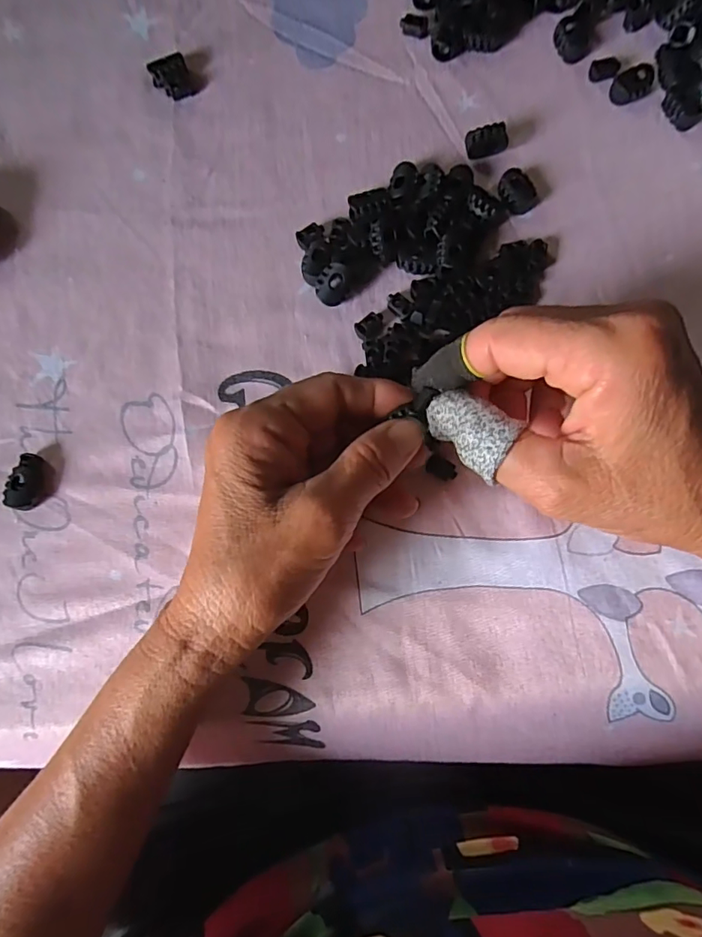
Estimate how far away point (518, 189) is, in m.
0.27
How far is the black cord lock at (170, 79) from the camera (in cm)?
29.6
